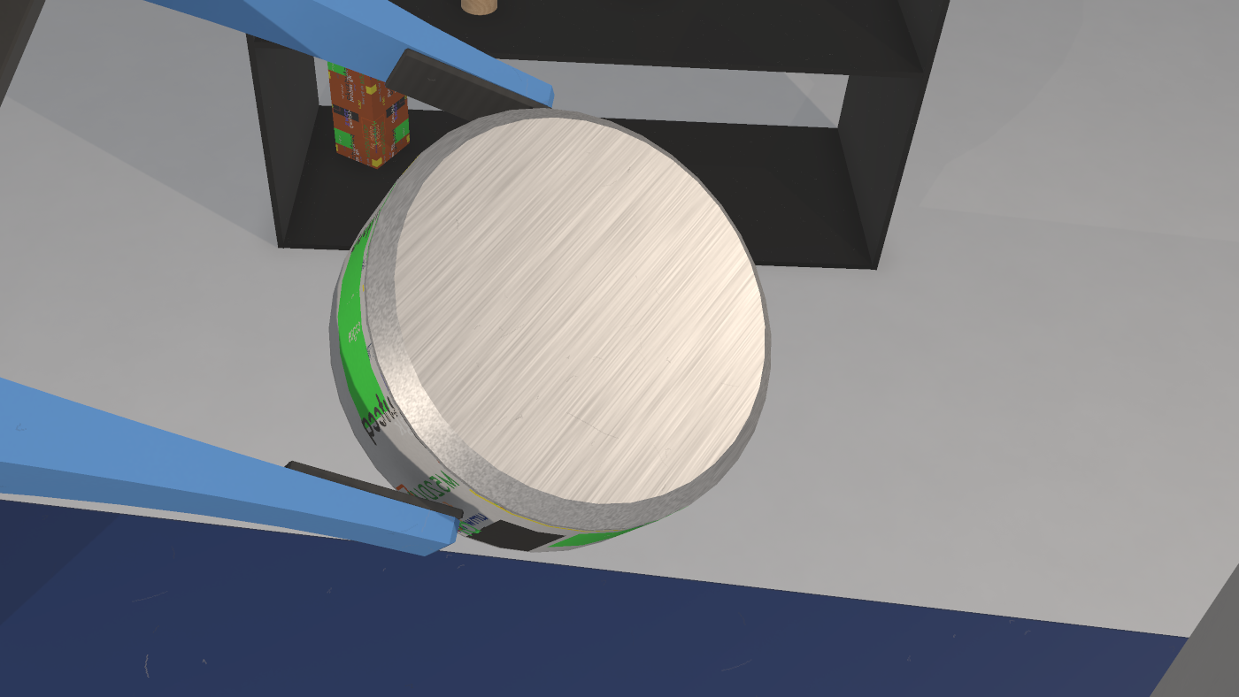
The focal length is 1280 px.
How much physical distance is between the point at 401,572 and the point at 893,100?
1.221 metres

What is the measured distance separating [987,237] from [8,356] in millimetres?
1182

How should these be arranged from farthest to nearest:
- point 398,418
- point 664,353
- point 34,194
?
1. point 34,194
2. point 664,353
3. point 398,418

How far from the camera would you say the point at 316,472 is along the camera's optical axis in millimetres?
221

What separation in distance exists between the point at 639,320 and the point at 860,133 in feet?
4.888

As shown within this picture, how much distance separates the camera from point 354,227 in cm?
158.1

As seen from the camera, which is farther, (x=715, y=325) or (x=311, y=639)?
(x=311, y=639)

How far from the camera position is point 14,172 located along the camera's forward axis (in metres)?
1.626

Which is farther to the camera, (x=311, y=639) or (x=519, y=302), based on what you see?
(x=311, y=639)

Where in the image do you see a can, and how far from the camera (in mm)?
(550, 332), 237 mm

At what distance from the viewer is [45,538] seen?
0.432m

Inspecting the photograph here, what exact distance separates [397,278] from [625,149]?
2.26 inches

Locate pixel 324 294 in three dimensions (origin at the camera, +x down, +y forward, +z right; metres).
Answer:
(-0.064, 1.501, -0.345)

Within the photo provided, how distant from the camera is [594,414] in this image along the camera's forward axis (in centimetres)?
23.6

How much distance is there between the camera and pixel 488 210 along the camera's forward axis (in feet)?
0.785

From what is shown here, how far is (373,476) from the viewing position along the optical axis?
131.0 centimetres

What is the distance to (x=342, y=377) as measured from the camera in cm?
24.4

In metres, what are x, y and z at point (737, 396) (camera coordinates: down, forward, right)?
(0.009, 0.252, 0.023)
